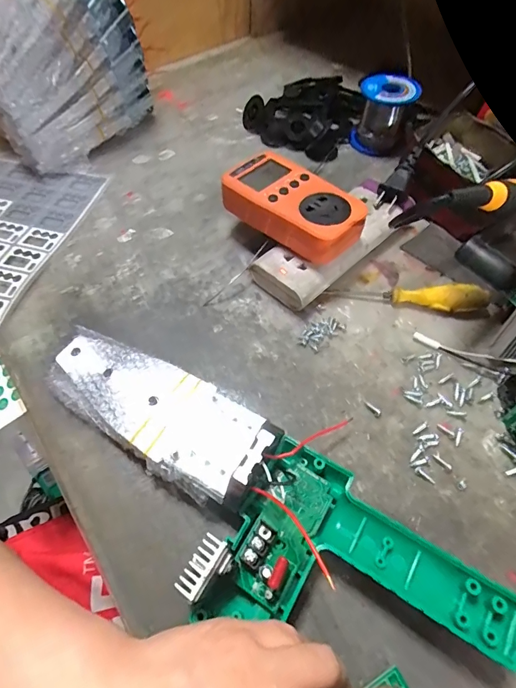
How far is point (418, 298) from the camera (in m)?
0.326
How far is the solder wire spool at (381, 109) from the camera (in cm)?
45.4
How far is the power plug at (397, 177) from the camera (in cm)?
36.8
